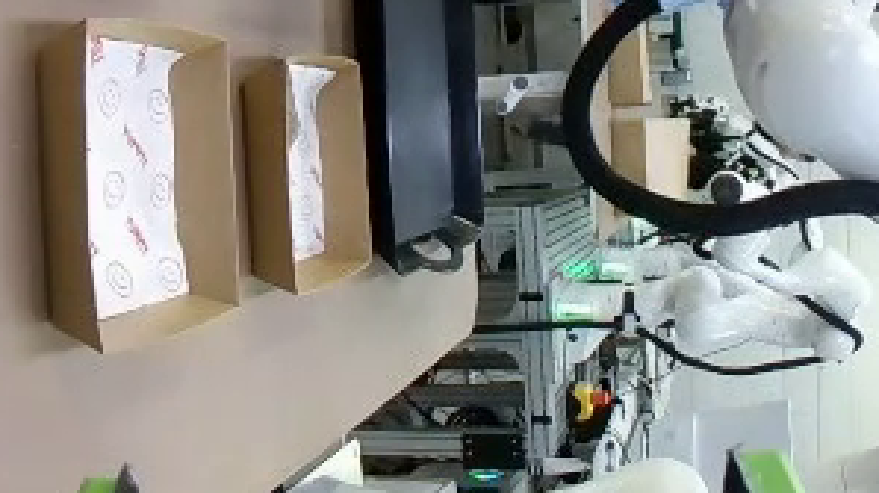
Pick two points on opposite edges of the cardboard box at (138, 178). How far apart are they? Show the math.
Actual size ≈ 15.9 cm
Opposite edges: (132, 23), (145, 345)
Size in the image = √((145 − 132)² + (345 − 23)²) = 322 px
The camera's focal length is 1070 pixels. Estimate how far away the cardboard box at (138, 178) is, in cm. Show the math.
Depth = focal length × actual size / size in the image = 1070 × 15.9 / 322 = 52.8 cm
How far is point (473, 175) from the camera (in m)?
1.09
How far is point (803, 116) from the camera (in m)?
0.67
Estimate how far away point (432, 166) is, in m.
0.97
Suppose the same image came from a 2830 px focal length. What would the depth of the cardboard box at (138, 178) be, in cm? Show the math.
Depth = focal length × actual size / size in the image = 2830 × 15.9 / 322 = 139.7 cm
